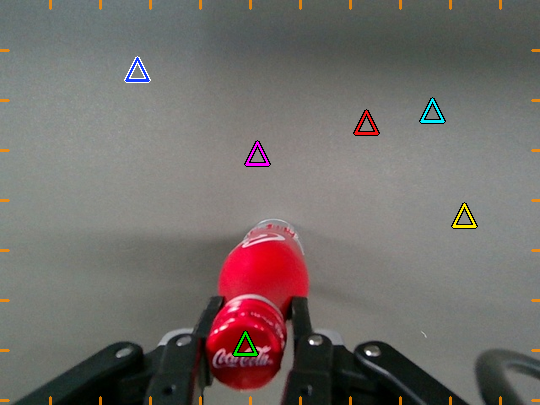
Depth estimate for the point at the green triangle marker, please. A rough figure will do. 11 centimeters.
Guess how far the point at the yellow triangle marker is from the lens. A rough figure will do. 28 centimeters.
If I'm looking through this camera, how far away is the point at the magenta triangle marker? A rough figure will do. 28 centimeters.
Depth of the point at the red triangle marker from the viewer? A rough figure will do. 28 centimeters.
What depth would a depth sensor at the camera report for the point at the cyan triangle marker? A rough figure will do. 27 centimeters.
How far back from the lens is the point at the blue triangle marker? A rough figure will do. 28 centimeters.
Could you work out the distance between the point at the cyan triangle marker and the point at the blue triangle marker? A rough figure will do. 26 centimeters.
